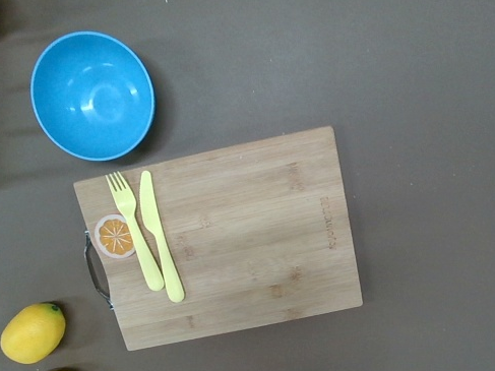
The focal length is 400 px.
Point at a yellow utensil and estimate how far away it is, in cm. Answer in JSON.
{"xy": [122, 193], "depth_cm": 48.8}
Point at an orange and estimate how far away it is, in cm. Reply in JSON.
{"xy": [113, 238], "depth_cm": 50.1}
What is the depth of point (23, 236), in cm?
51.8
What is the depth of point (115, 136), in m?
0.471
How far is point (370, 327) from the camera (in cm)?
54.7
